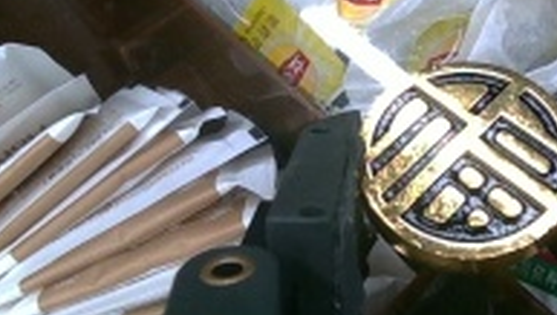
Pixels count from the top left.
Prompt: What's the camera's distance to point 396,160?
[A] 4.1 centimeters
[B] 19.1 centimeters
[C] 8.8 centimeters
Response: [C] 8.8 centimeters

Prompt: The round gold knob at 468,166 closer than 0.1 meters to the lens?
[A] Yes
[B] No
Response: [A] Yes

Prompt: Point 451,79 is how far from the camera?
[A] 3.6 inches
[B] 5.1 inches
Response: [A] 3.6 inches

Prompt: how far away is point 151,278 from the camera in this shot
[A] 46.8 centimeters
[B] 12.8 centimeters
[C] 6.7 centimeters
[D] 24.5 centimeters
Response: [B] 12.8 centimeters

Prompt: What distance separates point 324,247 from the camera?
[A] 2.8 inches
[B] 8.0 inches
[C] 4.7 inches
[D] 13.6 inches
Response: [A] 2.8 inches

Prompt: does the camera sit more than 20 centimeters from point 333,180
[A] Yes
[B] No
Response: [B] No

